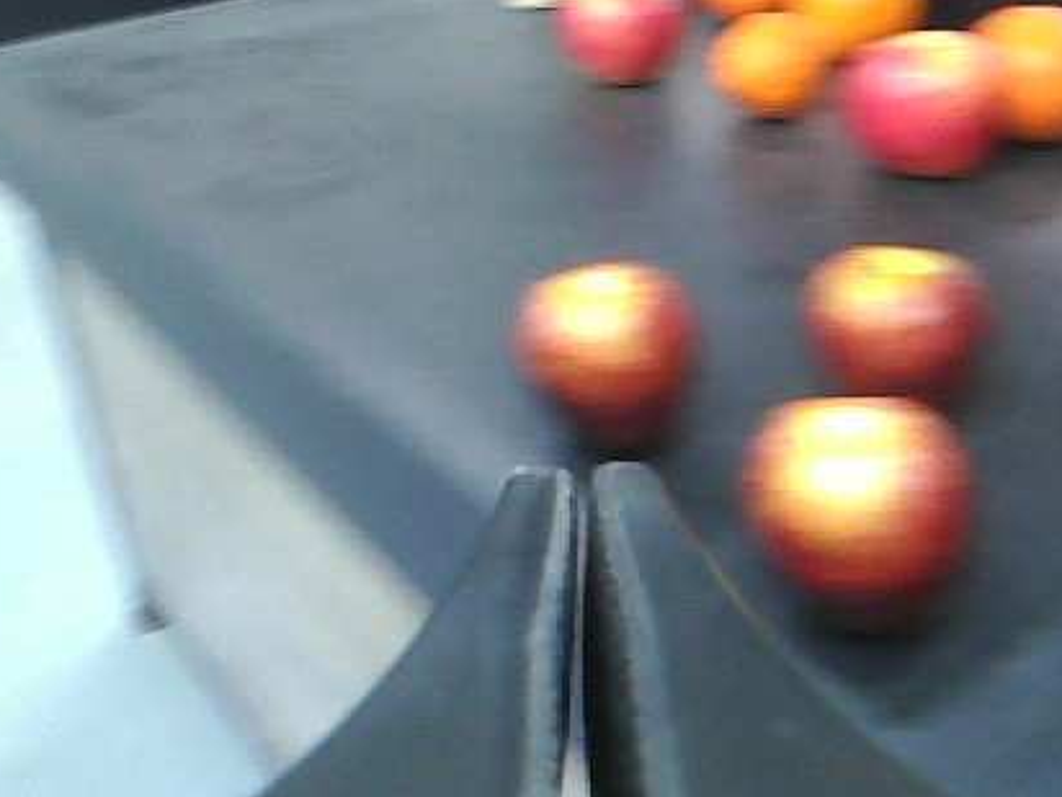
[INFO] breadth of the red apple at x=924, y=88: 97 mm
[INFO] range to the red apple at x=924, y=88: 792 mm
